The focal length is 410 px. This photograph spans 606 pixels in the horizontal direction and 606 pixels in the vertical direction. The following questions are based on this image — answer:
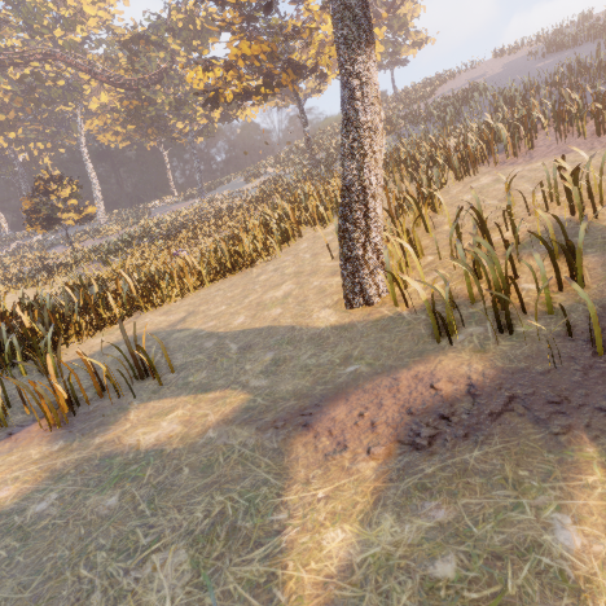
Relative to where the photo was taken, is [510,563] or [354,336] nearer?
[510,563]

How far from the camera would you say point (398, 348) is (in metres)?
5.71

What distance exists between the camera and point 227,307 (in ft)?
33.4

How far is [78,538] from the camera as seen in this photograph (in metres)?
3.94

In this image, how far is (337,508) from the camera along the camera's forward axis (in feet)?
11.5

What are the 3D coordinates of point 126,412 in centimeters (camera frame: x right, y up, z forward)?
(-272, -168, 642)

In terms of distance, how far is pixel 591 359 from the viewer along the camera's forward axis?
4224 millimetres

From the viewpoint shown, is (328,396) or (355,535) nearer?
(355,535)

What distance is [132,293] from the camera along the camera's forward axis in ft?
43.2

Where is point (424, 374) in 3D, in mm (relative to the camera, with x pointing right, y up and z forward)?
(1455, -862, 4966)

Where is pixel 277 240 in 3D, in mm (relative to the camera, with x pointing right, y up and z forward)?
(-818, 2053, 13539)

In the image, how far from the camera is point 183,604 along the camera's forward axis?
2998mm

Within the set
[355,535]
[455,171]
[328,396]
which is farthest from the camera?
[455,171]

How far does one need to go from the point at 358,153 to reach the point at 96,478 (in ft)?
18.9

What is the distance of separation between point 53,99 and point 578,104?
5852cm

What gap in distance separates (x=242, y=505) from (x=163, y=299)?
9.38 metres

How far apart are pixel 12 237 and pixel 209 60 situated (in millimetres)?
67501

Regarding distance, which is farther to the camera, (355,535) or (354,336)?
(354,336)

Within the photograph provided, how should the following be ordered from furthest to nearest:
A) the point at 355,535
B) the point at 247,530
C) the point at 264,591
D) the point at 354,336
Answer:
the point at 354,336
the point at 247,530
the point at 355,535
the point at 264,591

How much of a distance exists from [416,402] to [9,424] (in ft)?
21.6

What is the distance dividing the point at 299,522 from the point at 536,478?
1.93 m

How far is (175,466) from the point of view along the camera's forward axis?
4.69m

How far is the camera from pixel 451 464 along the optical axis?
3.62 m
